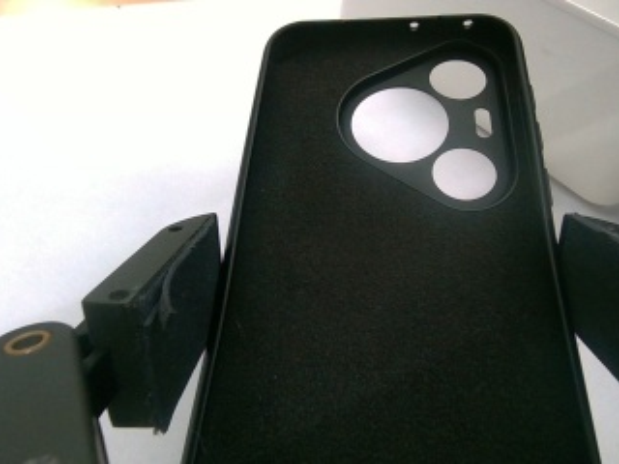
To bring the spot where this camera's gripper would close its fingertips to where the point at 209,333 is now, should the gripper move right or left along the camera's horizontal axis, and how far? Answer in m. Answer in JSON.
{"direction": "left", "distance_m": 0.041}

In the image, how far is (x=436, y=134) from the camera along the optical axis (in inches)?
11.10

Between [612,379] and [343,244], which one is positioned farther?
[612,379]

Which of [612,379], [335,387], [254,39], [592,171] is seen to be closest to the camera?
[335,387]

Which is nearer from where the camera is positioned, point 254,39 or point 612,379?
point 612,379

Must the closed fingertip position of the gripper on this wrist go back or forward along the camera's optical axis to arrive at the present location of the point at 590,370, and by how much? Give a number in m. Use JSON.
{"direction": "forward", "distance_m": 0.064}

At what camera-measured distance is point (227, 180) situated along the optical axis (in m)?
0.228

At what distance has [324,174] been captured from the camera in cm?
10.6

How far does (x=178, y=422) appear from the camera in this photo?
139 millimetres

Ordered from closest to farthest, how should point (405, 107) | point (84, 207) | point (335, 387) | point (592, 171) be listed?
point (335, 387) → point (84, 207) → point (592, 171) → point (405, 107)

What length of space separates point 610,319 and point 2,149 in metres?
0.263

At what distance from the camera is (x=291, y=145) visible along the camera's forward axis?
4.38 inches

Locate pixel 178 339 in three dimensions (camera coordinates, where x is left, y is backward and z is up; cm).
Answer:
(2.3, -7.6, -1.9)

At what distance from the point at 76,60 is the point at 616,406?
356 mm

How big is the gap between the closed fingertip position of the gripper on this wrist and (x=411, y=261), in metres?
0.018

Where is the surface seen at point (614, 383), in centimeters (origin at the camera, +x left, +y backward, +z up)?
(-13.3, -17.2, -6.6)

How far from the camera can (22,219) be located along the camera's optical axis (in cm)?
19.5

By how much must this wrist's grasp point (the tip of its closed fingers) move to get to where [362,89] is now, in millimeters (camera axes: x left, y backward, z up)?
(4, -11, 43)

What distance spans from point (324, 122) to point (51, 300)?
130 millimetres

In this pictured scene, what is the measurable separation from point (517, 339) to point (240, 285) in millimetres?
61

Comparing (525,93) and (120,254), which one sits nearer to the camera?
(525,93)

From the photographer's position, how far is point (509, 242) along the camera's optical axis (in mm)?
93

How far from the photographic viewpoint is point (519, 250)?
0.091 meters

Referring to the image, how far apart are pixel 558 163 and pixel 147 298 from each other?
0.870ft

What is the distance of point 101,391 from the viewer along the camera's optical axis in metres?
0.064

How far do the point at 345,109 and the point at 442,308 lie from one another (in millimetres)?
62

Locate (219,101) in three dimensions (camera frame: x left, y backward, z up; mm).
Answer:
(57, -276, 84)
